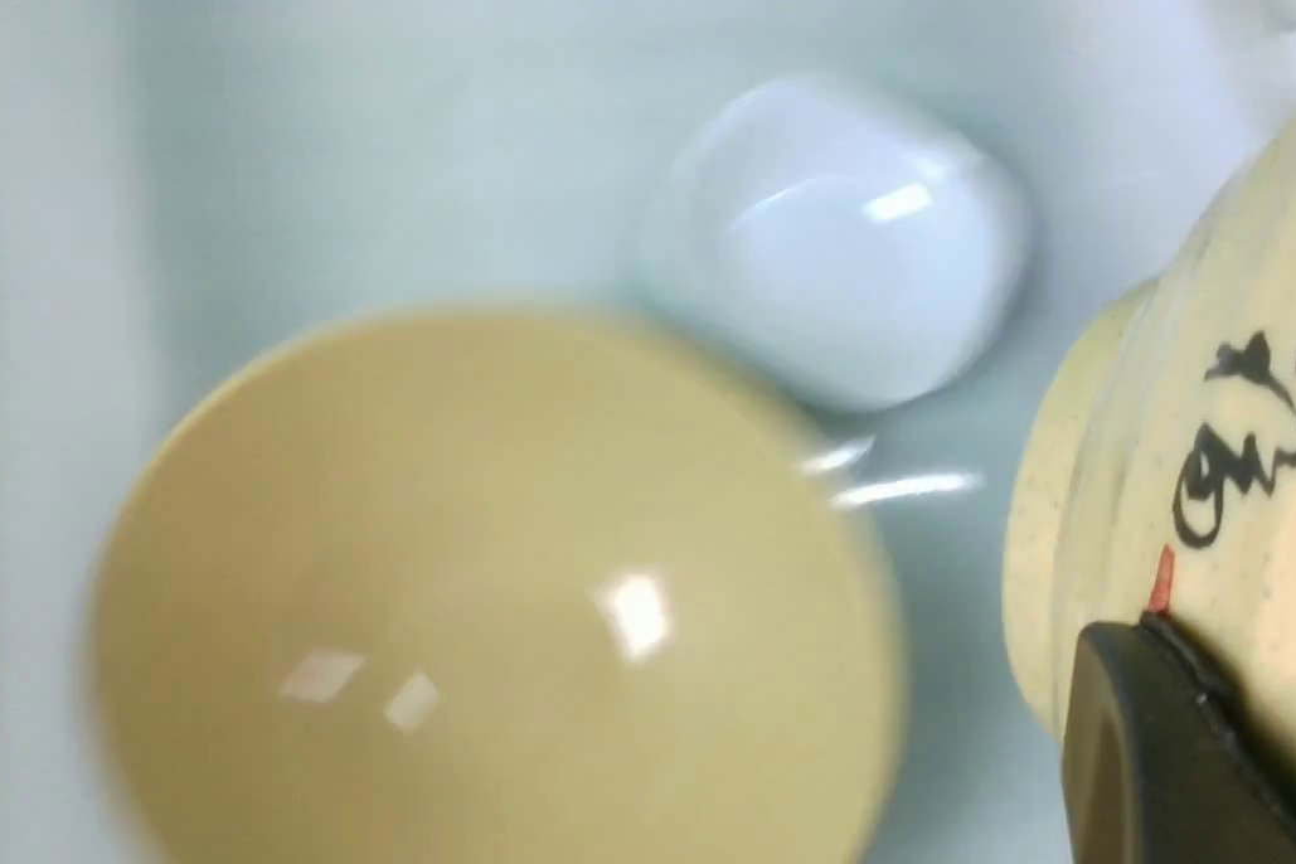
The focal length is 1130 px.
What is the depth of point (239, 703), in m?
0.325
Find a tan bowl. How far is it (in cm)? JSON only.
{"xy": [1285, 436], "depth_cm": 9.9}
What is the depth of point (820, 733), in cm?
34.1
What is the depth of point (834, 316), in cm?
44.8
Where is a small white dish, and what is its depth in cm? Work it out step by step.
Pixel: (833, 236)
Opposite edges: (686, 145), (995, 336)
Apparent size = sqrt((995 - 686)**2 + (336 - 145)**2) = 363 px
True size ~ 14.5 cm
Depth = focal length * true size / apparent size = 1130 * 14.5 / 363 = 45.1 cm
